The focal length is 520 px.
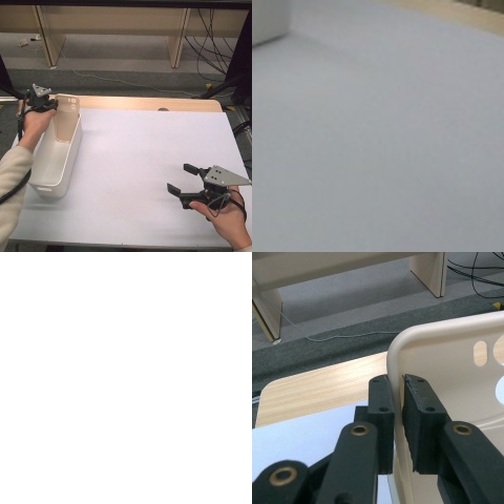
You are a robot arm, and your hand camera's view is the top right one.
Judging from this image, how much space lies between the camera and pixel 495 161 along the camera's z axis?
13.81 inches

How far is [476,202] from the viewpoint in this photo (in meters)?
0.313

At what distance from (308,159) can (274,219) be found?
0.061 meters

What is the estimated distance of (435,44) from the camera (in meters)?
0.507

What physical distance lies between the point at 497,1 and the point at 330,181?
165.2 cm

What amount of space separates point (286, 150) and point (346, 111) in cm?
6.6

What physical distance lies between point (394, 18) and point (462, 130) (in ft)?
0.732

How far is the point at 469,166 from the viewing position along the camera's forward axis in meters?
0.343

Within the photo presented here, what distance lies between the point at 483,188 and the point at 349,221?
86 mm

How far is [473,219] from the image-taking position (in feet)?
0.987

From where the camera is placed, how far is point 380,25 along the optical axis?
21.49 inches

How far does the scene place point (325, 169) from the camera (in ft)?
1.080

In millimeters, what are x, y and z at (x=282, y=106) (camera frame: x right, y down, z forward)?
(-73, -15, 391)

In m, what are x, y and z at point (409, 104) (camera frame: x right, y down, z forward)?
(0.021, -0.016, 0.406)

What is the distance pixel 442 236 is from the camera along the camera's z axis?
287 millimetres

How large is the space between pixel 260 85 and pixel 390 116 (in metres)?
0.110

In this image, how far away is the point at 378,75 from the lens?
445 mm

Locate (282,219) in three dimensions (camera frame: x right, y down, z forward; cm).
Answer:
(-5.4, 5.2, 28.5)
